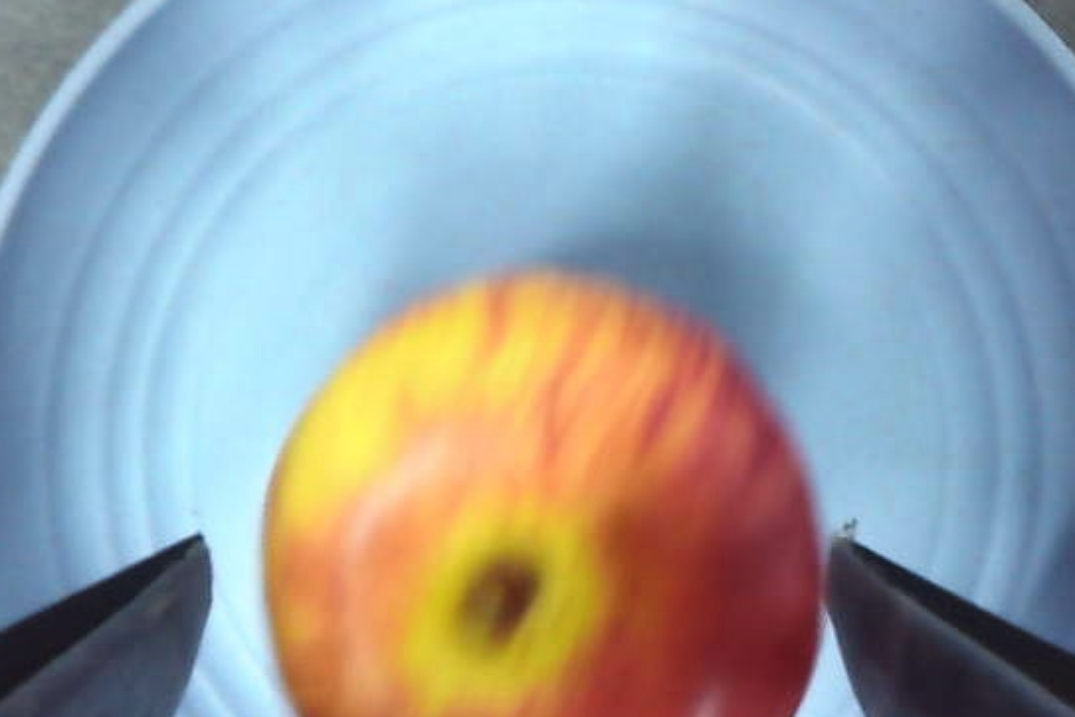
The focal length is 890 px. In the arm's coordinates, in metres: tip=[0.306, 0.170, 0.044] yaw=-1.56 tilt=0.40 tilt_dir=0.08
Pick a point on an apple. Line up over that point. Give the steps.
Apple: at (543, 553)
Where the gripper would land: (529, 559)
Error right in the picture ~ 0.003 m
Error up in the picture ~ 0.005 m
Picture right, in the arm's axes = (cos(yaw), sin(yaw)) = (cos(-1.56), sin(-1.56)) = (0.011, -1.000)
Picture up, in the arm's axes = (-sin(yaw), cos(yaw)) = (1.000, 0.011)
Move = error right * picture right + error up * picture up = 0.003 * (0.011, -1.000) + 0.005 * (1.000, 0.011) = (0.005, -0.003) m
Target = tip + move = (0.306, 0.170) + (0.005, -0.003) = (0.311, 0.167) m
Distance to move = sqrt(0.005**2 + (-0.003)**2) = 0.006 m
Already lined up (within 0.02 m)? 0.006 < 0.02, so yes
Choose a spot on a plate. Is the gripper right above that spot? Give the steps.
Plate: at (535, 94)
Where the gripper would land: (529, 559)
Error right in the picture ~ 0.000 m
Error up in the picture ~ 0.080 m
Picture right, in the arm's axes = (cos(yaw), sin(yaw)) = (cos(-1.56), sin(-1.56)) = (0.011, -1.000)
Picture up, in the arm's axes = (-sin(yaw), cos(yaw)) = (1.000, 0.011)
Move = error right * picture right + error up * picture up = 0.000 * (0.011, -1.000) + 0.080 * (1.000, 0.011) = (0.080, 0.001) m
Target = tip + move = (0.306, 0.170) + (0.080, 0.001) = (0.386, 0.171) m
Distance to move = sqrt(0.080**2 + 0.001**2) = 0.080 m
Lined up (within 0.02 m)? 0.080 >= 0.02, so no
